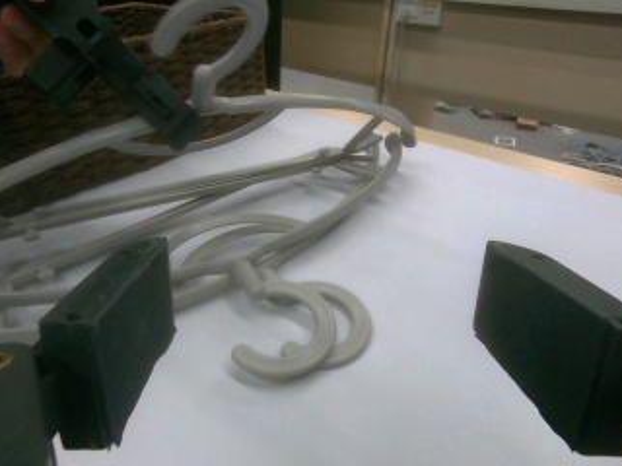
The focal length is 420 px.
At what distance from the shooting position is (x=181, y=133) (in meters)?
0.244

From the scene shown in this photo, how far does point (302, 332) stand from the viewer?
247 millimetres

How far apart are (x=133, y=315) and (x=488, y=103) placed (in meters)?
1.700

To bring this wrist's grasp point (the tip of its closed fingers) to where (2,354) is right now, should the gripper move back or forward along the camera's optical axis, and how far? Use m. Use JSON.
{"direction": "back", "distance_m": 0.051}

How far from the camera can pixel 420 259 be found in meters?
0.308

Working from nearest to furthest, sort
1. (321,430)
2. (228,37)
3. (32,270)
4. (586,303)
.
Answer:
(586,303), (321,430), (32,270), (228,37)

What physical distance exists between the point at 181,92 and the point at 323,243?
0.231 m

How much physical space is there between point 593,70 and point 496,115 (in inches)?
39.51

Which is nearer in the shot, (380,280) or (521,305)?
(521,305)

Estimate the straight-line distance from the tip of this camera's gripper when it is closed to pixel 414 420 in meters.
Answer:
0.132

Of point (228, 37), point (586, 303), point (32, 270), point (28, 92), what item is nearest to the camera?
point (586, 303)

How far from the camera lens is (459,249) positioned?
0.318 metres

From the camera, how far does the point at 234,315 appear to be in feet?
0.841

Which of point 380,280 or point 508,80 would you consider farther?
point 508,80

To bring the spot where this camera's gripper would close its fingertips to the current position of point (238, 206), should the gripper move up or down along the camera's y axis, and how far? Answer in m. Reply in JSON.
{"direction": "up", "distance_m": 0.029}

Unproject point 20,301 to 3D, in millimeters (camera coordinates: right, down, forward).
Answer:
(-177, 42, 245)

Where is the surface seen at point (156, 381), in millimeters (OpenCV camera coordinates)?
(-81, 78, 215)

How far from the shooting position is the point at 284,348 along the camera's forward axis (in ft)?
0.764

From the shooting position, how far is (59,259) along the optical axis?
0.934ft

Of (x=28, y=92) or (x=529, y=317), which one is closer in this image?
(x=529, y=317)

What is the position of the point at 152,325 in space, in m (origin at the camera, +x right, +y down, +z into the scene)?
(-0.033, 0.019, 0.086)

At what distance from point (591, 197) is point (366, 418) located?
0.315 m

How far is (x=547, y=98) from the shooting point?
57.36 inches

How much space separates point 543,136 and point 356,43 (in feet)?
3.937

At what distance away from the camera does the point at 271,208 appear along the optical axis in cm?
36.1

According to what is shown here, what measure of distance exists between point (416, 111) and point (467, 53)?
0.327 meters

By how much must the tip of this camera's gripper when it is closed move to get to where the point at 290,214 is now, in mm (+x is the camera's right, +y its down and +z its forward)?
(-19, -22, 241)
